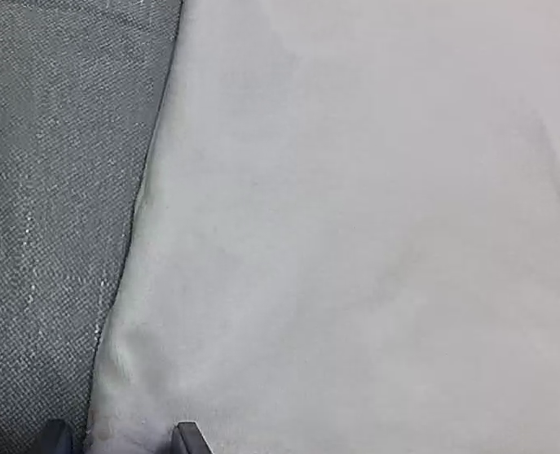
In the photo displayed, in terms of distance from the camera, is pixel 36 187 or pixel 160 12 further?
pixel 160 12

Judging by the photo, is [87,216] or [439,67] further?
[439,67]

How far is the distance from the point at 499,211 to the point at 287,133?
0.10 m

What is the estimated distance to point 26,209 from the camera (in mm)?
172

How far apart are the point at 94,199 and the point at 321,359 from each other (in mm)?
91

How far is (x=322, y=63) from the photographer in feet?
0.76

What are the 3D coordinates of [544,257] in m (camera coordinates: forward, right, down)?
(0.259, 0.123, 0.011)

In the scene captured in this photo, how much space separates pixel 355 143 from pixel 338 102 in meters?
0.02

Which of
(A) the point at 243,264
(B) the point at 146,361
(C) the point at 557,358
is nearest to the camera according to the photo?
(B) the point at 146,361

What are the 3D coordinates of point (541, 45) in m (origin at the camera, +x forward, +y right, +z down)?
(0.300, 0.148, -0.100)

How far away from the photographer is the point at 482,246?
0.24 meters

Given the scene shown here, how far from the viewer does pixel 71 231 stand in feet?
0.58

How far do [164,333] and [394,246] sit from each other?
0.09 meters

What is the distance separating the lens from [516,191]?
260 millimetres

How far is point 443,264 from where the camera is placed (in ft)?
0.76

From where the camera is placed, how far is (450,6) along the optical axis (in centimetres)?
27.6

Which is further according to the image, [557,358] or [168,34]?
[557,358]

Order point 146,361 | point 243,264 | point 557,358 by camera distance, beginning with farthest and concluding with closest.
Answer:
point 557,358, point 243,264, point 146,361

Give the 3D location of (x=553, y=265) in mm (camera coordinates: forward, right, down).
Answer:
(261, 129, 14)

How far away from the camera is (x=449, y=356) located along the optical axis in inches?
8.77

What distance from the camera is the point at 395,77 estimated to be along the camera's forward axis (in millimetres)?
245

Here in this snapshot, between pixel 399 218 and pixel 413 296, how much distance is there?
29mm
